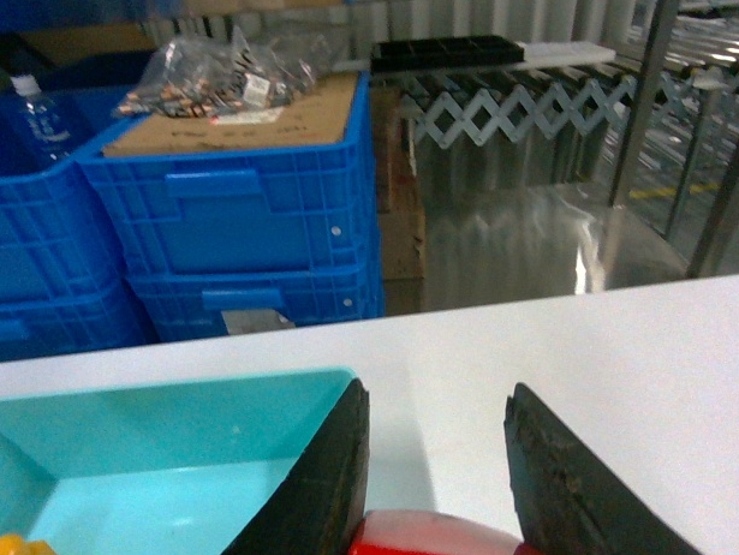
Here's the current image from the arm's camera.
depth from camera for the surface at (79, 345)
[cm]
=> 63.6 cm
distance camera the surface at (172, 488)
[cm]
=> 41.5 cm
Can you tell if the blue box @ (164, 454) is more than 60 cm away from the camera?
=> No
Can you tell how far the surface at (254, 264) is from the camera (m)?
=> 0.617 m
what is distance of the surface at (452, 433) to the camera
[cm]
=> 44.9 cm
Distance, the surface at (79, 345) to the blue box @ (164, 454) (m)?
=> 0.303 m
